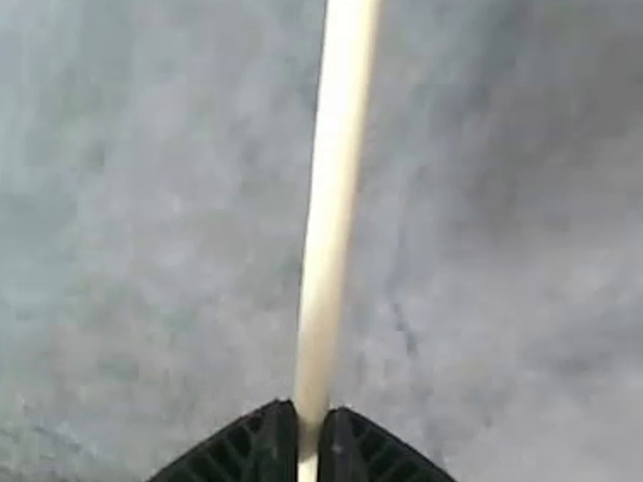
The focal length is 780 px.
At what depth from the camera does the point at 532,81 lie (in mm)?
129

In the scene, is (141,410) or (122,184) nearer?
(122,184)

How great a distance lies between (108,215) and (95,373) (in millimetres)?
49

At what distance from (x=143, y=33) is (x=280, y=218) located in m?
0.041

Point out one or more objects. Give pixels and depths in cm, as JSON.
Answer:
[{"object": "slim pale wooden chopstick", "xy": [336, 151], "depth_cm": 10.4}]

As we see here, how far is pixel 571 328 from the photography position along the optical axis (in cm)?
16.1

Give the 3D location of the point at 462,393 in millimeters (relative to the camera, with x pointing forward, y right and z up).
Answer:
(176, 32, -35)

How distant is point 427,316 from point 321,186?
2.53 inches

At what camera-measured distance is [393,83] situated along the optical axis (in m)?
0.132

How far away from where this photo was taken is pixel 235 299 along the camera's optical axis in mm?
165

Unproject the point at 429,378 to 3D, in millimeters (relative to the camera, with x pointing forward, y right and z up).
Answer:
(174, 24, -31)

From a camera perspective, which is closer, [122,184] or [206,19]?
[206,19]

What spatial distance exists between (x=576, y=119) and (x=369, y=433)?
0.063 metres

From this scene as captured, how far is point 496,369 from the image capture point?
17.0cm

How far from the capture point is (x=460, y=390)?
6.90 inches

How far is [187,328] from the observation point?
173mm

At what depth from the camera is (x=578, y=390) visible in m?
0.172

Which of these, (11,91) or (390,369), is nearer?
(11,91)
